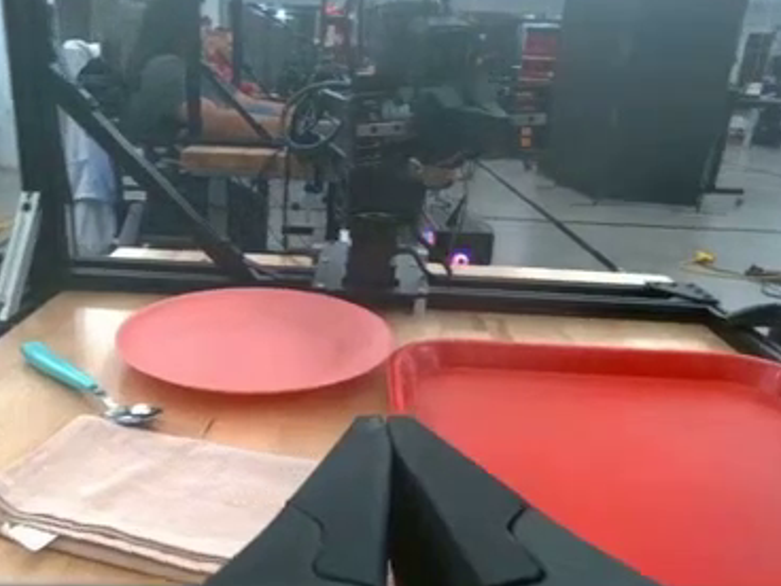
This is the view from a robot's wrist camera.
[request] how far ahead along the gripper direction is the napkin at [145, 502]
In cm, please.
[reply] Approx. 24.3 centimeters.
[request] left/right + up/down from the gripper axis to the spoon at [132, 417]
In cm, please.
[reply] Left by 13.9 centimeters, down by 15.9 centimeters.
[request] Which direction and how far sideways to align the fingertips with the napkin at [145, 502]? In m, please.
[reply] Left by 0.110 meters.
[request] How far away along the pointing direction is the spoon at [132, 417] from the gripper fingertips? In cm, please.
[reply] Approx. 33.3 centimeters.
